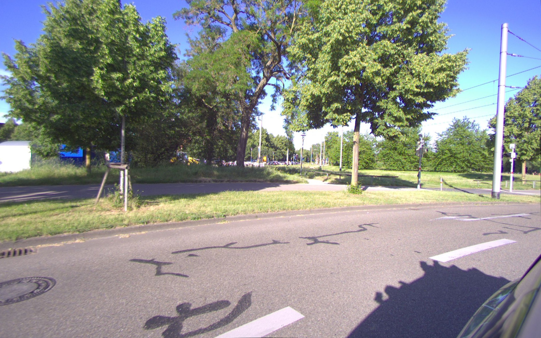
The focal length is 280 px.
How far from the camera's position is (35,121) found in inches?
513

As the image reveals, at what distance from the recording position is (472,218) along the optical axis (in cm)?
857

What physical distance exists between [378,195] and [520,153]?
21.9 m

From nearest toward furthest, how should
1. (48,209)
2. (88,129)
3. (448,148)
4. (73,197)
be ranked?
(48,209) → (73,197) → (88,129) → (448,148)

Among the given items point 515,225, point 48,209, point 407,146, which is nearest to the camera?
point 48,209

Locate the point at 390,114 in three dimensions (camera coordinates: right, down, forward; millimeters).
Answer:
(5650, -2251, 12768)

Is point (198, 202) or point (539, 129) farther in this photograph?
point (539, 129)

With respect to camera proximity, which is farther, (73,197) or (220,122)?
(220,122)

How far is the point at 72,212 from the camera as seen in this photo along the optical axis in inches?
270

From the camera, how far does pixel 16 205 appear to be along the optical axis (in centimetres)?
734

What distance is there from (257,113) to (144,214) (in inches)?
866

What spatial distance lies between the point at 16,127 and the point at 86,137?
4145 millimetres

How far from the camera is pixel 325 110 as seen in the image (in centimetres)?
1363

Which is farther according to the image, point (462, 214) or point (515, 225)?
point (462, 214)

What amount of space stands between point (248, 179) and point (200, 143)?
15280 millimetres

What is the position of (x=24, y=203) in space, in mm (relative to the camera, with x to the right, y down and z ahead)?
(-6666, 987, 7678)

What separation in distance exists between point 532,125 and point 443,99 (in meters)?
22.3

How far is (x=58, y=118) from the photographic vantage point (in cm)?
1330

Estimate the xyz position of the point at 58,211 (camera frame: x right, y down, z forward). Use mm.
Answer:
(-5088, 1073, 6833)

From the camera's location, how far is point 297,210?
27.9 ft

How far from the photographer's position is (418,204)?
11.2 m

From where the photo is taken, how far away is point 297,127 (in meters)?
13.6

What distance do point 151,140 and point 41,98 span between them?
8598 mm
